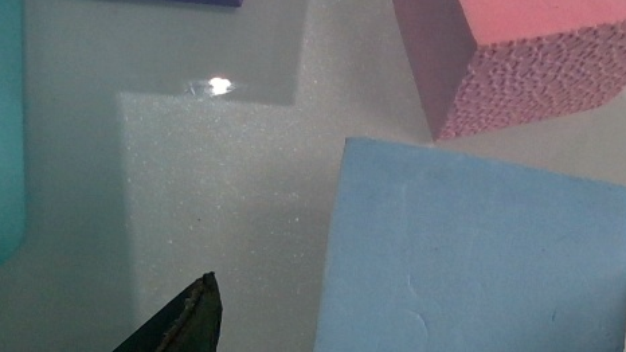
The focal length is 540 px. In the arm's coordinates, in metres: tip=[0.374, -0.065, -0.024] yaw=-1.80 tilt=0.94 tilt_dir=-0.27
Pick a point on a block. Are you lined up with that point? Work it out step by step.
Block: at (464, 311)
Going straight down, the gripper lands at: (422, 268)
Error right in the picture ~ 0.007 m
Error up in the picture ~ -0.009 m
Picture right, in the arm's axes = (cos(yaw), sin(yaw)) = (cos(-1.80), sin(-1.80)) = (-0.227, -0.974)
Picture up, in the arm's axes = (-sin(yaw), cos(yaw)) = (0.974, -0.227)
Move = error right * picture right + error up * picture up = 0.007 * (-0.227, -0.974) + (-0.009) * (0.974, -0.227) = (-0.010, -0.005) m
Target = tip + move = (0.374, -0.065) + (-0.010, -0.005) = (0.364, -0.070) m
Distance to move = sqrt((-0.010)**2 + (-0.005)**2) = 0.011 m
Lined up (within 0.02 m)? 0.011 < 0.02, so yes
